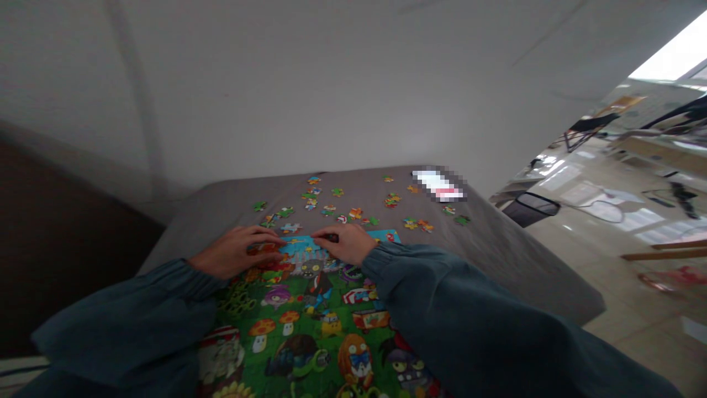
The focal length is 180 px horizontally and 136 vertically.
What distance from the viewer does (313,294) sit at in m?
0.255

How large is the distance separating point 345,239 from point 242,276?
176 millimetres

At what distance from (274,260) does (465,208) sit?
43.0cm

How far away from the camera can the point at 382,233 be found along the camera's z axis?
357 millimetres

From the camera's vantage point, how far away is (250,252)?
1.023 feet

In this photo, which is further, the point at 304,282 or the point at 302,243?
the point at 302,243

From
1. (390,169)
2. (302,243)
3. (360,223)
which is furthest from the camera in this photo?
(390,169)

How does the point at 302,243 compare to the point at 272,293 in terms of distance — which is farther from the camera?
the point at 302,243

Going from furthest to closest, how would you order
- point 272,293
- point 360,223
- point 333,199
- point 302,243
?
point 333,199 → point 360,223 → point 302,243 → point 272,293

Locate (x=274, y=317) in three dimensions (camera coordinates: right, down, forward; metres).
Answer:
(-0.109, 0.204, 0.230)

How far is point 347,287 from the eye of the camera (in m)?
0.268

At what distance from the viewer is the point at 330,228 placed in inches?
11.51

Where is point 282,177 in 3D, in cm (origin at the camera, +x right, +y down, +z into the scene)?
(-20.5, -7.9, 47.5)

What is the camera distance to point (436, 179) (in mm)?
512

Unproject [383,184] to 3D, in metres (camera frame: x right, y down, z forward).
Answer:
(0.067, -0.057, 0.484)

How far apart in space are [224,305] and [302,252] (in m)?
0.127

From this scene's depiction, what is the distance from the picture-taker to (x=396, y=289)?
221 millimetres

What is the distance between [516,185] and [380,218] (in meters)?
1.295

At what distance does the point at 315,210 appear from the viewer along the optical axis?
1.291 feet

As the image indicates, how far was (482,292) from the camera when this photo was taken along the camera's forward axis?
0.212 meters

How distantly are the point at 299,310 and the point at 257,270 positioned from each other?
0.104 meters

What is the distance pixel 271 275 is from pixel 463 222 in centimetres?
39.5
